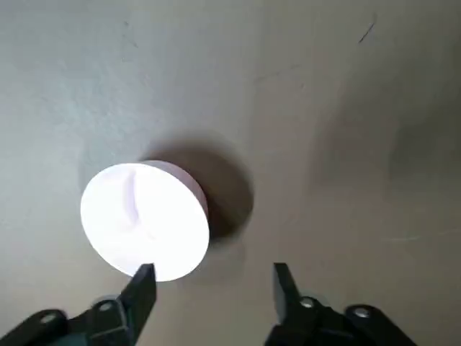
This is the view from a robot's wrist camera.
Query: Tell me how much farther the gripper must advance to line up with the pink bowl at pixel (144,220). (in metres) Just the number.
Result: 0.142
Query: Is the gripper to the left of the pink bowl at pixel (144,220) in the image? (yes/no)
Result: no
